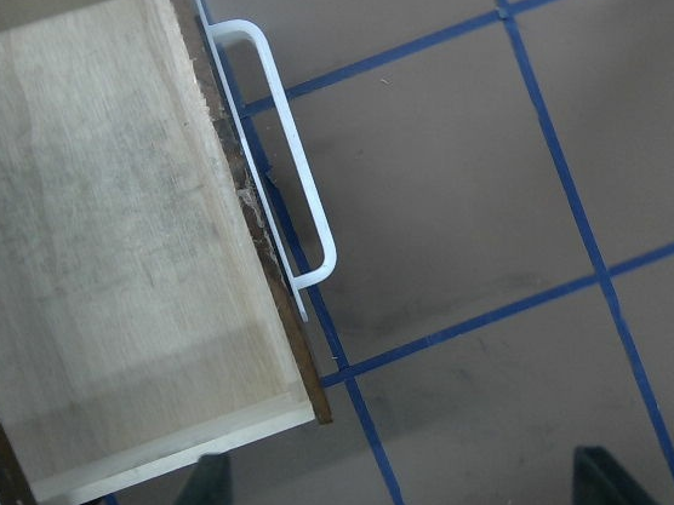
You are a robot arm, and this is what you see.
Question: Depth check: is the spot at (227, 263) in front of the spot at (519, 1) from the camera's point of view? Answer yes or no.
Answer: Yes.

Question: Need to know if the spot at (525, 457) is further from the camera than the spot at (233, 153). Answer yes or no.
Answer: Yes.

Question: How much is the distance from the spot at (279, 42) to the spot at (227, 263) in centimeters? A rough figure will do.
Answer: 22 cm.

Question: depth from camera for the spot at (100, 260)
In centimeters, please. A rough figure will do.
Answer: 42 cm.

